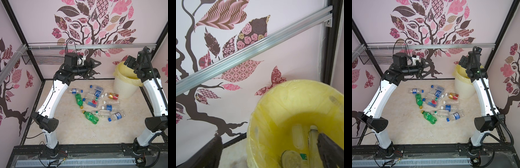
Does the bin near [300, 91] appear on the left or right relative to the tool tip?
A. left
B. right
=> B. right
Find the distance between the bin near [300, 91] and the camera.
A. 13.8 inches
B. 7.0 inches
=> A. 13.8 inches
